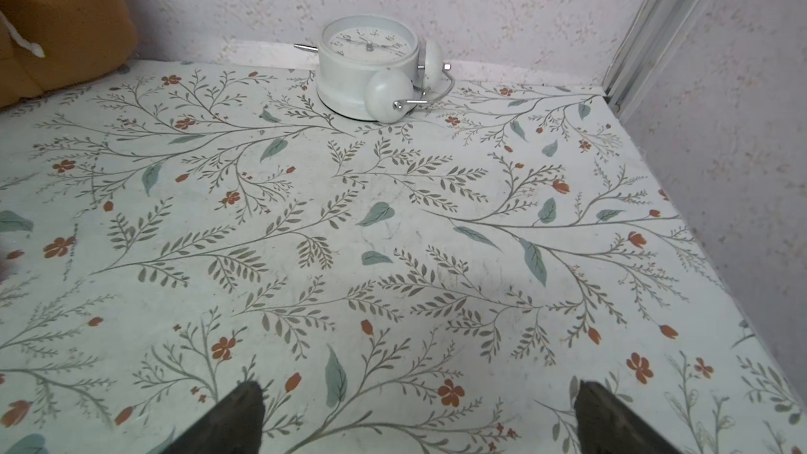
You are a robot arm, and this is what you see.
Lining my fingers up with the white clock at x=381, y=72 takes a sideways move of 3.9 centimeters to the left.
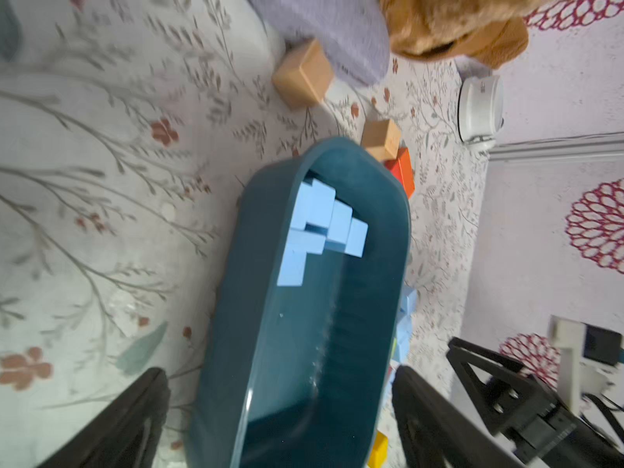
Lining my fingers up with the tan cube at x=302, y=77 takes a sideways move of 1.2 centimeters to the right.
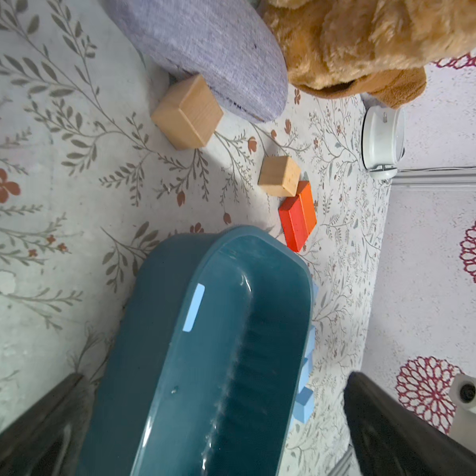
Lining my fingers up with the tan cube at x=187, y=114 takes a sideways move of 2.2 centimeters to the left.
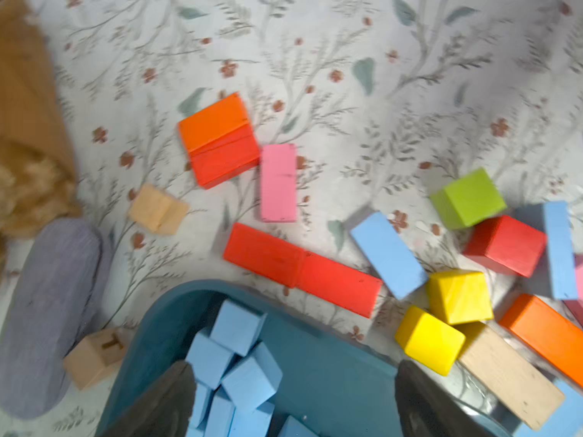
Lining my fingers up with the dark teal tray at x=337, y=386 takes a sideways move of 2.9 centimeters to the right.
